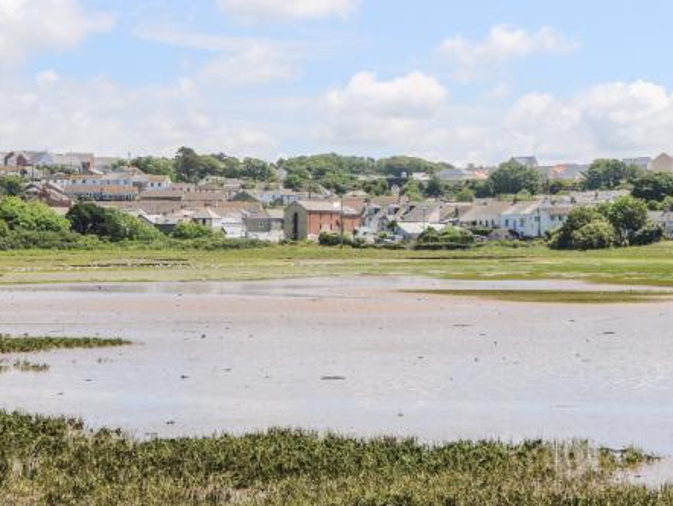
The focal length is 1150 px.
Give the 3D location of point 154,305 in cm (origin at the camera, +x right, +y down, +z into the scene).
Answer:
(-930, 269, 5933)

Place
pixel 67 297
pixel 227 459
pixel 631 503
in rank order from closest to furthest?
pixel 631 503
pixel 227 459
pixel 67 297

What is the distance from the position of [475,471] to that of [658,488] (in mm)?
2917

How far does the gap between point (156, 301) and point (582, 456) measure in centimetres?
4560

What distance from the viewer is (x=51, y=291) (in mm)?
72219

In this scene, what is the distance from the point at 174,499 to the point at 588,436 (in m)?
8.65

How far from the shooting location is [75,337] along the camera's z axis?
4160cm

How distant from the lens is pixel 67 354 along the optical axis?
121 ft

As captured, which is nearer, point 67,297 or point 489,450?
point 489,450

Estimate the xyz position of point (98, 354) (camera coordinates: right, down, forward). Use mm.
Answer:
(-7491, 3184, 36572)

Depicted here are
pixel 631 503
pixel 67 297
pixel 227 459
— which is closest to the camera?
pixel 631 503

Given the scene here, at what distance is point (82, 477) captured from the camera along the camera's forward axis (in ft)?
60.0

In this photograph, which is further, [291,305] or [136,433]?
[291,305]

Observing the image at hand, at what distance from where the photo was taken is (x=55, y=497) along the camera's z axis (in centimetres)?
1709

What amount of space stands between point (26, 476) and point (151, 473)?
1992 mm

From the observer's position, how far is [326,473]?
18.4 m

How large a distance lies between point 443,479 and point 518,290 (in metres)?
53.1

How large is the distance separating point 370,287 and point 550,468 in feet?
189

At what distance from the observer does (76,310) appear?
186ft

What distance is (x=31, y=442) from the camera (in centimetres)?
2109

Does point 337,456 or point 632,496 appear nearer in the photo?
point 632,496

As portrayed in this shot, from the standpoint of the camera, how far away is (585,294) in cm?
6455

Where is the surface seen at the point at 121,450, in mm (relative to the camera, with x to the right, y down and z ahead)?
(-3751, 3436, 20279)
